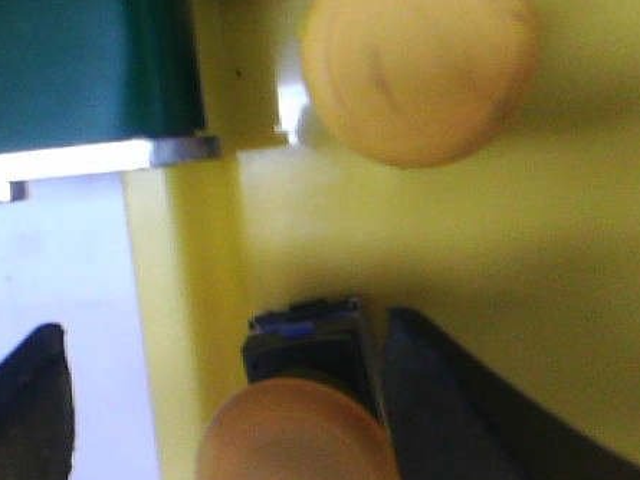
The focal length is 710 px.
Input: Determine whether the gripper is lined up with the yellow tray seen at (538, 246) to a tolerance of 4.8 centimetres.
Output: no
Input: Would the hand remain short of the yellow tray following a 3.8 centimetres forward move along its axis?
Output: yes
